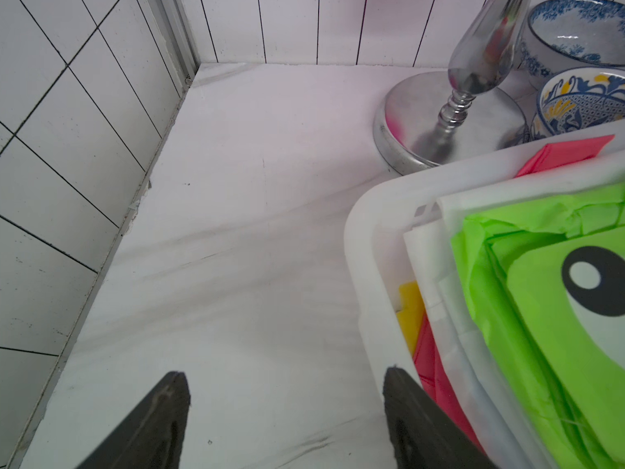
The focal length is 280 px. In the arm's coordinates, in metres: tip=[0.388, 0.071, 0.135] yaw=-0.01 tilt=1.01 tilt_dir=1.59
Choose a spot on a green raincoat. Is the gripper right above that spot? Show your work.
Green raincoat: pixel (573, 317)
Going straight down, the gripper lands at: (283, 389)
Gap right in the image ≈ 0.109 m
Gap up in the image ≈ 0.018 m
Image right, in the arm's axes = (cos(yaw), sin(yaw)) = (cos(-0.01), sin(-0.01)) = (1.000, -0.010)
Image up, in the arm's axes = (-sin(yaw), cos(yaw)) = (0.010, 1.000)
Move = gap right · image right + gap up · image up = 0.109 · (1.000, -0.010) + 0.018 · (0.010, 1.000) = (0.109, 0.017) m
New position = tip + move = (0.388, 0.071) + (0.109, 0.017) = (0.497, 0.088) m
Distance to move = √(0.109² + 0.017²) = 0.110 m
Lined up (within 0.02 m)? 0.110 ≥ 0.02, so no
